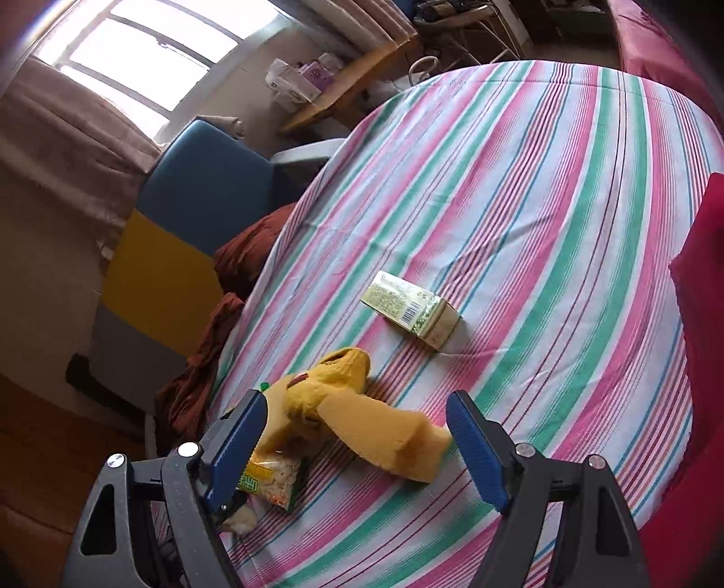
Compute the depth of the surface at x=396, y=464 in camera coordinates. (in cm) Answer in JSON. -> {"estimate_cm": 12.2}
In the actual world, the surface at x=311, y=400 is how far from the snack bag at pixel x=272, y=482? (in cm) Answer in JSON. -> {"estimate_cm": 10.7}
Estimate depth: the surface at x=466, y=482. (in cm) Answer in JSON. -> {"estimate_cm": 13.9}
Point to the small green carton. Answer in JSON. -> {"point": [413, 315]}
